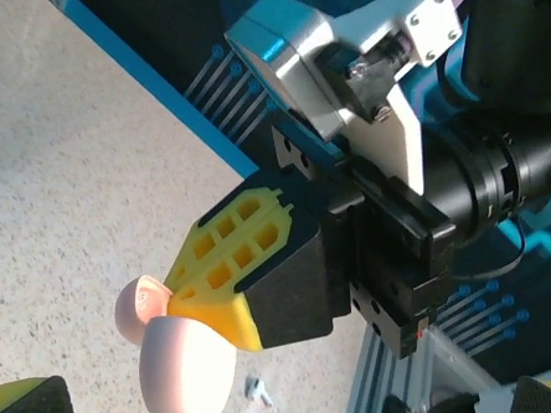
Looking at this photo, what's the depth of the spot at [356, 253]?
190 mm

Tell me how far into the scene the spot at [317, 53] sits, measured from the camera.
145 mm

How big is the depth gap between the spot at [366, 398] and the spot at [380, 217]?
417 mm

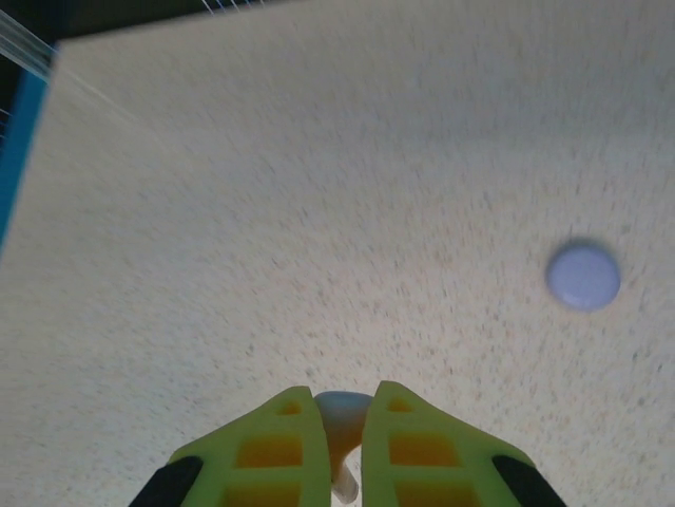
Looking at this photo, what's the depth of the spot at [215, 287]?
423 mm

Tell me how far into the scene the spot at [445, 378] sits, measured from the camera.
334 mm

